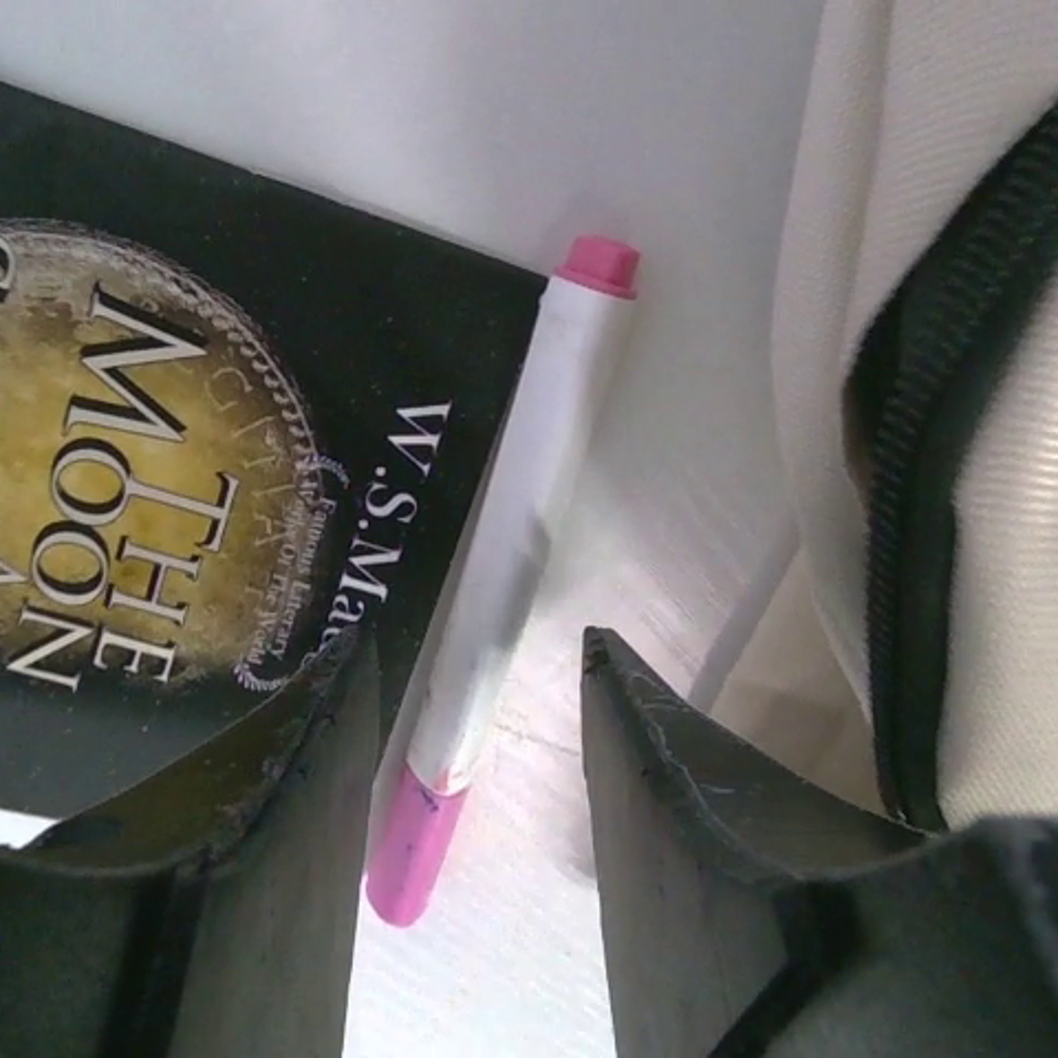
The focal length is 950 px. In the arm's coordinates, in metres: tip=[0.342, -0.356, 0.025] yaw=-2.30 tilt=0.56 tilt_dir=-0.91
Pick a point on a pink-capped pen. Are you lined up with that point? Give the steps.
Pink-capped pen: at (521, 508)
Spot straight below the gripper: (473, 630)
Offset right in the picture ≈ 0.008 m
Offset up in the picture ≈ 0.022 m
Picture right, in the arm's axes = (cos(yaw), sin(yaw)) = (cos(-2.30), sin(-2.30)) = (-0.666, -0.746)
Picture up, in the arm's axes = (-sin(yaw), cos(yaw)) = (0.746, -0.666)
Move = offset right * picture right + offset up * picture up = 0.008 * (-0.666, -0.746) + 0.022 * (0.746, -0.666) = (0.011, -0.021) m
New position = tip + move = (0.342, -0.356) + (0.011, -0.021) = (0.353, -0.377) m
Length of the move = sqrt(0.011^2 + (-0.021)^2) = 0.024 m
Lined up (within 0.02 m)? 0.024 >= 0.02, so no
